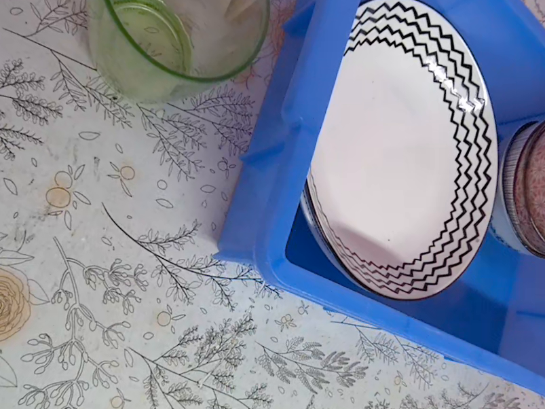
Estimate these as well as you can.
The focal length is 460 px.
In this image, the depth of the spot at pixel (250, 324) is roughly 32.6 centimetres.
Between the spot at pixel (260, 285) and the spot at pixel (513, 398), the one more in the foreground is the spot at pixel (260, 285).
The 3D distance between the spot at pixel (283, 73) and the spot at pixel (250, 324) comes to 16.7 centimetres.
Looking through the camera, the spot at pixel (35, 67) is about 26.8 centimetres away.
Out of the spot at pixel (455, 183) and the spot at pixel (271, 397), the one further from the camera is the spot at pixel (455, 183).
The estimated distance from the spot at pixel (35, 67) to the spot at pixel (455, 183) is 32.6 centimetres.
The distance of the spot at pixel (271, 397) from the spot at pixel (513, 398) is about 31.5 centimetres.
Measured from the camera, the spot at pixel (283, 73) is 32.5 centimetres away.
